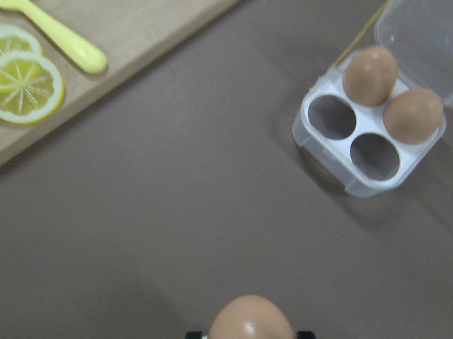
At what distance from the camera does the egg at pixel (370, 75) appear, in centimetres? 26.4 cm
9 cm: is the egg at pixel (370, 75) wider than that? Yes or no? no
